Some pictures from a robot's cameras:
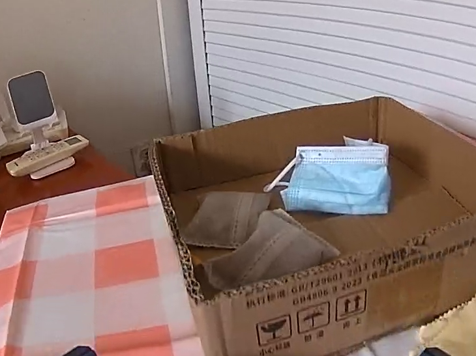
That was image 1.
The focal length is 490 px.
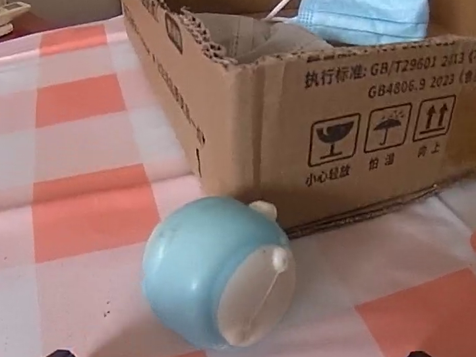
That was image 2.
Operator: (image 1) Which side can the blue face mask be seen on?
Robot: right
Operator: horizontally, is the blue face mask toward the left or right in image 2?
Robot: right
